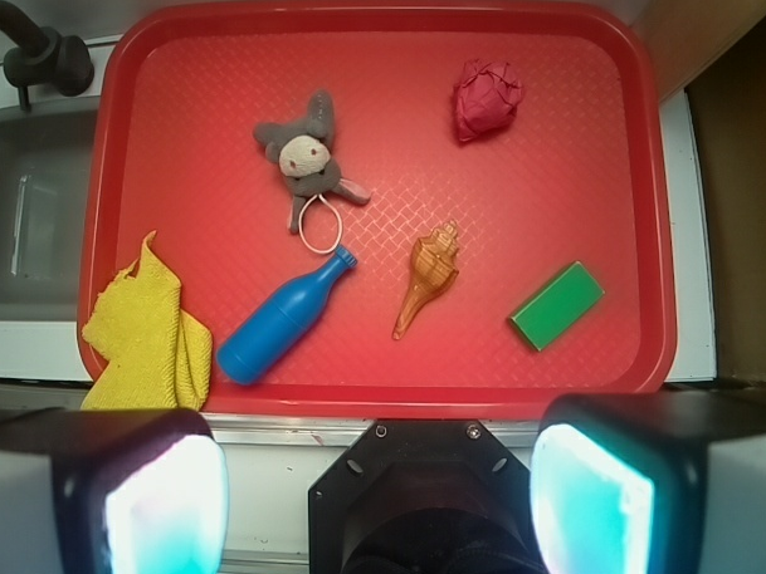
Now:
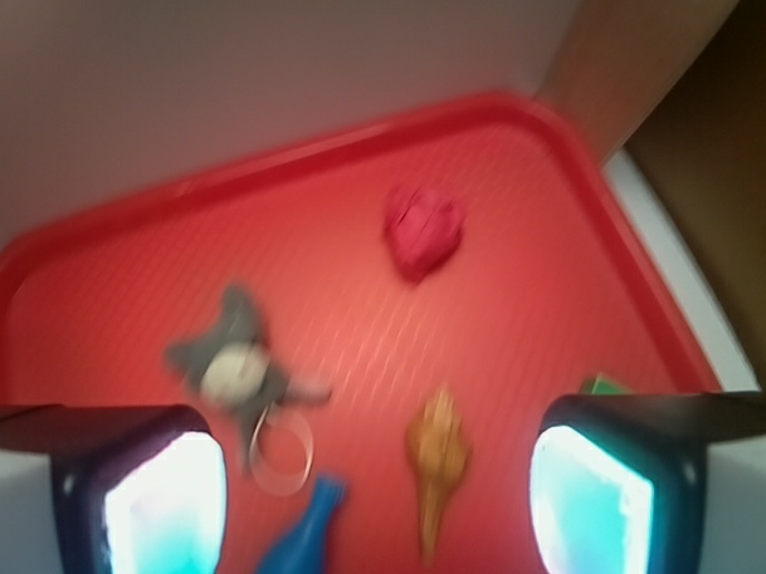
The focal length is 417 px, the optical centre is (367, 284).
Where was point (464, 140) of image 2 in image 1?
[551, 41]
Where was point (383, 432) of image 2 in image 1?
[397, 241]
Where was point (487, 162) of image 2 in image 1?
[562, 67]
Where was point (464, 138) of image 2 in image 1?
[551, 40]
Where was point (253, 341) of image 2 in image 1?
[323, 140]
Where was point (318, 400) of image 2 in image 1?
[358, 201]
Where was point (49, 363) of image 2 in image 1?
[167, 111]
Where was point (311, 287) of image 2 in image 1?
[381, 117]
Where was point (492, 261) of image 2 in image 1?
[532, 147]
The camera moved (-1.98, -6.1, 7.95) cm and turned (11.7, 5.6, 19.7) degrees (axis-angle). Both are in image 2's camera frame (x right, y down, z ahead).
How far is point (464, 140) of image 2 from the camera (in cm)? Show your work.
Same point in image 1: (551, 41)
Lens distortion: too large to triangulate
Depth by eye ≈ 32.5 cm
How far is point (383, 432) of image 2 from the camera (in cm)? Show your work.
Same point in image 1: (397, 241)
Lens distortion: small
With the camera's turn undone = (397, 241) rotated by (-11.7, -5.6, -19.7) degrees = (355, 324)
Parallax in y = 324 - 432 = -108 px
Pixels from centre = 324 - 284 = 40 px
Depth = (focal length * move down - pixels from centre * move ahead) / parallax = (417 * (-6.1) - 40 * 7.95) / (-108) = (-2543.7 - 318) / (-108) = -2861.7 / (-108) = 26.5 cm
